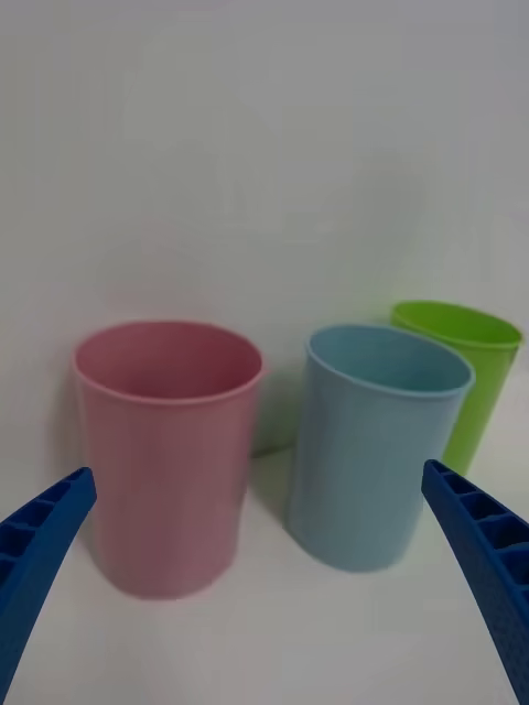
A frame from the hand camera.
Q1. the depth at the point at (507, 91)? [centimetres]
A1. 55.8 cm.

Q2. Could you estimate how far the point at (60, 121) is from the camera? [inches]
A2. The point at (60, 121) sits about 14.0 in away.

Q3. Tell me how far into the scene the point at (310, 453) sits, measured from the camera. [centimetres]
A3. Its depth is about 43.7 cm.

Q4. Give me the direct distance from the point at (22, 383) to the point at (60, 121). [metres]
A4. It's about 0.239 m.

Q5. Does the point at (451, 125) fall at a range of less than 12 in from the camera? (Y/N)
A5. N

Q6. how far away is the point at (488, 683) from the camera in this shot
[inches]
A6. The point at (488, 683) sits about 14.4 in away.

